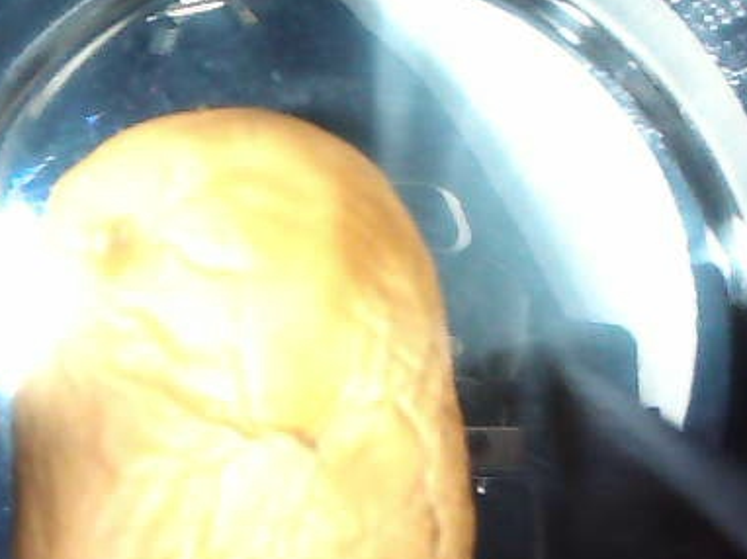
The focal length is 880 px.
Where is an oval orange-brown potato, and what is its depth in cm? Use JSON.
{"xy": [245, 473], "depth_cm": 8.0}
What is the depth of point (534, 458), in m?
0.143
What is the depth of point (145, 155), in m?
0.093
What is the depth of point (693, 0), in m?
0.121
